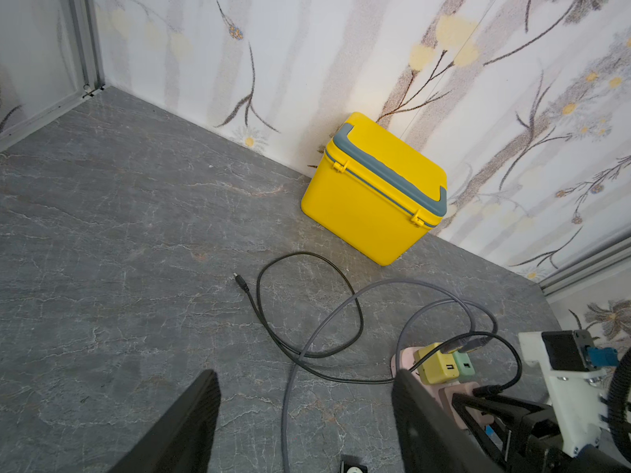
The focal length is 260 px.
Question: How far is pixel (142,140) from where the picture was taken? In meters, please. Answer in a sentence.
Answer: The estimated depth of pixel (142,140) from the camera is 0.425 m.

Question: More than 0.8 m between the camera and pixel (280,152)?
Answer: No

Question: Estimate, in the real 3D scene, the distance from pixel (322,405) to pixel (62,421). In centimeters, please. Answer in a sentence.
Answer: The direct distance between pixel (322,405) and pixel (62,421) works out to 25.3 cm.

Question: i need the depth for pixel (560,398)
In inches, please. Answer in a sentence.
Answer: From the lens, pixel (560,398) is about 9.3 in away.

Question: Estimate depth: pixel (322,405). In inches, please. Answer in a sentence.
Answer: From where the picture was taken, pixel (322,405) is about 12.7 in away.

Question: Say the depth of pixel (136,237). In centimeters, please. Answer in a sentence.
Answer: Measured from the camera, pixel (136,237) is 33.1 cm away.

